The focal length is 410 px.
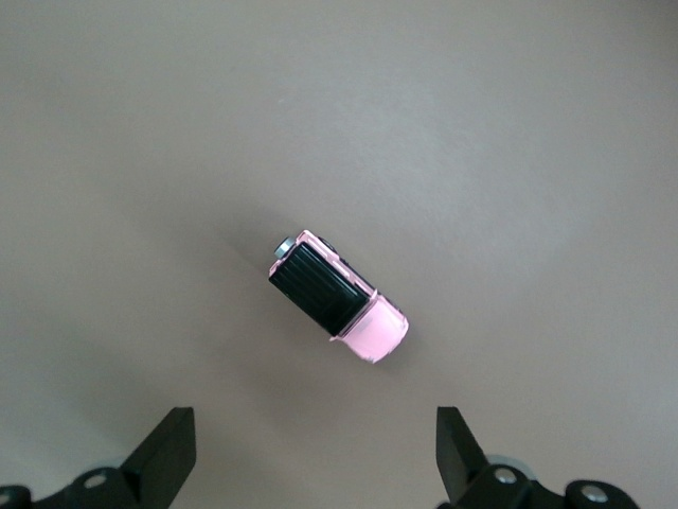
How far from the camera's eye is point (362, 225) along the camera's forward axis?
1.184ft

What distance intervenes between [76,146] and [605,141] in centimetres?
45.7

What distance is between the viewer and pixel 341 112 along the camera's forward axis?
0.349 metres

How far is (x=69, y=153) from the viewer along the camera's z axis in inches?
14.20

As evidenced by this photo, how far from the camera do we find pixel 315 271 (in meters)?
0.323

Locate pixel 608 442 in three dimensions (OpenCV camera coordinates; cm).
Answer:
(24.8, 17.1, 37.9)

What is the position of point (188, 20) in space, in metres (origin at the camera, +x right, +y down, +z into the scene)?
(-0.130, -0.201, 0.343)

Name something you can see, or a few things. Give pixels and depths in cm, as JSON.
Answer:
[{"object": "pink jeep toy", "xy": [339, 299], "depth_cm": 32.6}]

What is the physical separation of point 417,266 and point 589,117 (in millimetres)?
190

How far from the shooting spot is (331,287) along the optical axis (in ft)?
1.065

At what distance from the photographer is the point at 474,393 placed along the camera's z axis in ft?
1.237

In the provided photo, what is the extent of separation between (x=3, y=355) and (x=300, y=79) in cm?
37.9

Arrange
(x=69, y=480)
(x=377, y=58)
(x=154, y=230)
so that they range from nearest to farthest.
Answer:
(x=377, y=58) < (x=154, y=230) < (x=69, y=480)

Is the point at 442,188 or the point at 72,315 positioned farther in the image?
the point at 72,315

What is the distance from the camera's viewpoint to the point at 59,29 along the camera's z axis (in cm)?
34.7

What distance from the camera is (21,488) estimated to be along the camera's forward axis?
3.96 inches

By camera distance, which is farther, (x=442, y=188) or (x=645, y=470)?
(x=645, y=470)

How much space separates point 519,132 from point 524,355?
0.197 m
